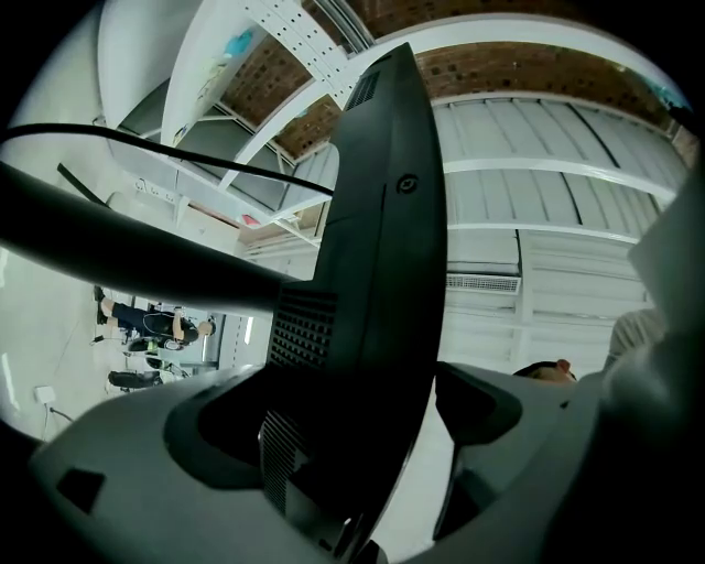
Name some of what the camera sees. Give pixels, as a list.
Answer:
- thin black cable [169,151]

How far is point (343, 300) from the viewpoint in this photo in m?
0.098

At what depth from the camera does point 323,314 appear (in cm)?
10.2

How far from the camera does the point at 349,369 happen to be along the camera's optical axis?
89 millimetres

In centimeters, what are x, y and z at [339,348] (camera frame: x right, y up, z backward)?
(-0.8, -4.0, -9.4)

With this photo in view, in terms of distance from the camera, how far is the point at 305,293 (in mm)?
111

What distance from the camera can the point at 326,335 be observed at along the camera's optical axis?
9.9 cm

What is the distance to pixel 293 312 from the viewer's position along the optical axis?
0.371ft

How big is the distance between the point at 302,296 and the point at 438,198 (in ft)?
0.345

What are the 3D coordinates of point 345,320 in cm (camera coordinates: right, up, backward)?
(-0.4, -2.2, -9.5)

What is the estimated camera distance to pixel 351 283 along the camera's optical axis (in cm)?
9.7

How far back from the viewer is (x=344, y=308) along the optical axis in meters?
0.097
